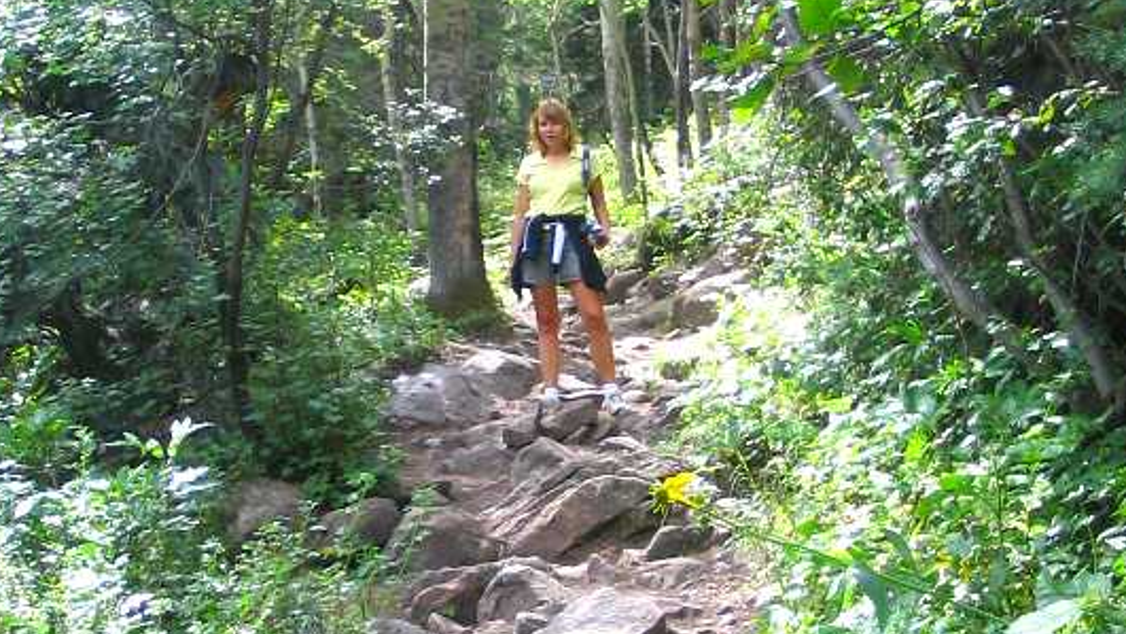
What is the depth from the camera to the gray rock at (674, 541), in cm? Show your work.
Edge pixels: (648, 544), (714, 533)
Actual size across the line of sight: about 33.1 cm
Size in the image = sqrt((714 - 648)^2 + (544 - 533)^2) = 67 px
Focal length: about 1640 px
Distance from the camera = focal length * actual size / size in the image = 1640 * 33.1 / 67 = 810.2 cm
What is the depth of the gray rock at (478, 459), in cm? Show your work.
Edge pixels: (447, 472), (509, 451)
Actual size across the line of sight: about 41.3 cm
Size in the image = sqrt((509 - 447)^2 + (472 - 451)^2) = 65 px
Distance from the camera = focal length * actual size / size in the image = 1640 * 41.3 / 65 = 1042.0 cm
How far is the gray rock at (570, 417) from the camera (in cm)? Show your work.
Edge pixels: (536, 420), (598, 420)
Actual size across the line of sight: about 38.9 cm
Size in the image = 598 - 536 = 62 px
Distance from the camera = focal length * actual size / size in the image = 1640 * 38.9 / 62 = 1029.0 cm
